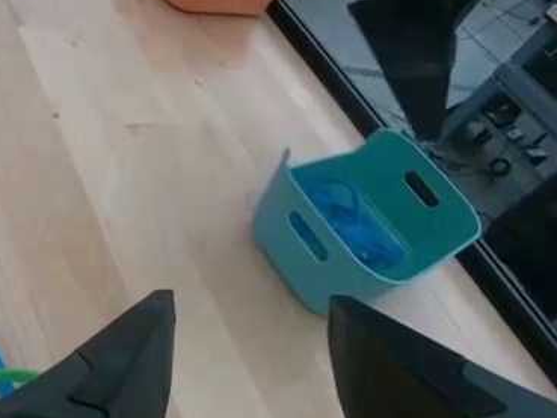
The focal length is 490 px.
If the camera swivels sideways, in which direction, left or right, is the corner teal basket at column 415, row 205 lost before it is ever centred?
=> left
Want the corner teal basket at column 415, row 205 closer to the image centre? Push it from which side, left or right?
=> right
